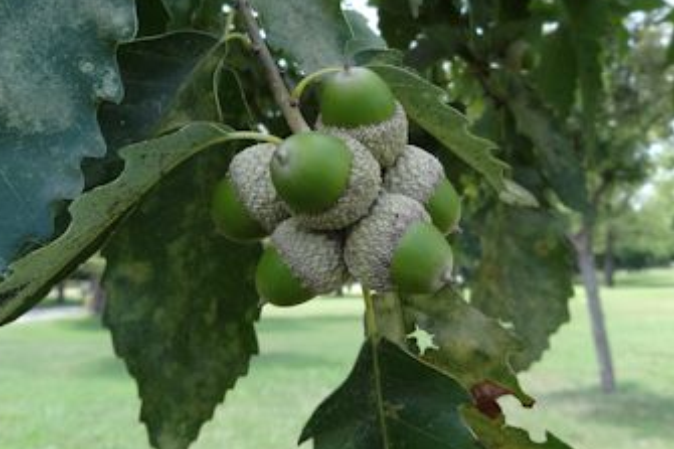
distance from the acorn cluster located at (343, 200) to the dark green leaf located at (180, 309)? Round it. Best guess: 8cm.
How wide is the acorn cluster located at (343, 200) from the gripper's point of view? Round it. 5cm wide.
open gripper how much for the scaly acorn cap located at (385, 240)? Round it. roughly 2cm
